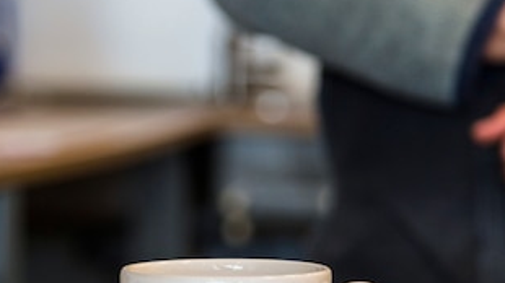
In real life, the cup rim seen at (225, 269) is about 0.09m long.
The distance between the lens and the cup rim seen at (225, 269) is 1.23m.
